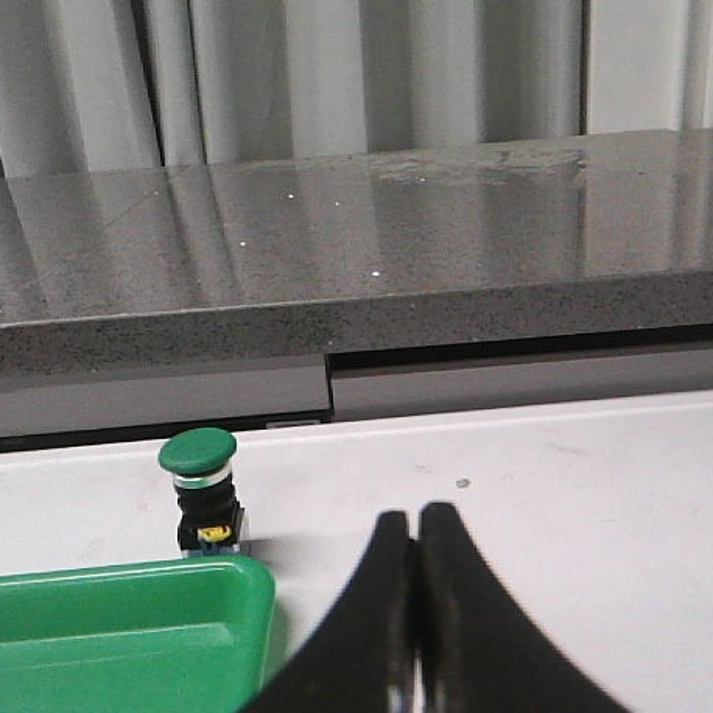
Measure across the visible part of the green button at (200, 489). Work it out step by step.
Real span ≈ 6.3 cm
Edge pixels: (195, 430), (206, 552)
Span in pixels = √((206 − 195)² + (552 − 430)²) = 122 px
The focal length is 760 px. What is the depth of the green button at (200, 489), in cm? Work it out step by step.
Distance from the camera = focal length × real span / span in pixels = 760 × 6.3 / 122 = 39.2 cm
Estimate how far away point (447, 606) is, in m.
0.084
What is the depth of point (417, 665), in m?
0.091
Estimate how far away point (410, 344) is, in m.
0.528
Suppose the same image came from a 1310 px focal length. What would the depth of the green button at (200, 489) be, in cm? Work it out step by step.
Distance from the camera = focal length × real span / span in pixels = 1310 × 6.3 / 122 = 67.6 cm
